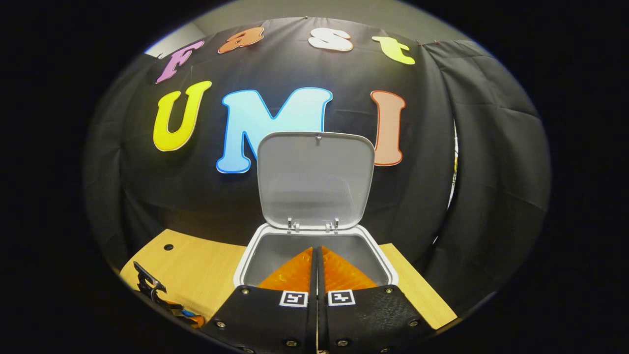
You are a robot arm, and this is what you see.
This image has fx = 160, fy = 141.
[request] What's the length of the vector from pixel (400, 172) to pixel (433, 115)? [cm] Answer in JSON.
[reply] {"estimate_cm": 32.3}
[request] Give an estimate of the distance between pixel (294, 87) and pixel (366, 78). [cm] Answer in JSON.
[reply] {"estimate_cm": 24.9}
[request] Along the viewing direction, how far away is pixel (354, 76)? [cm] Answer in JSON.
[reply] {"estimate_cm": 39.6}
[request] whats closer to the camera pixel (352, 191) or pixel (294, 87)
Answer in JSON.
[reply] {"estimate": "pixel (352, 191)"}
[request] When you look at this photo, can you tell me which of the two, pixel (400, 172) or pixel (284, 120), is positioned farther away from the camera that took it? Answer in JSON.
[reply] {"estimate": "pixel (400, 172)"}
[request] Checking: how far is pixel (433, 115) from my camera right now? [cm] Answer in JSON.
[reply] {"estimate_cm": 44.6}
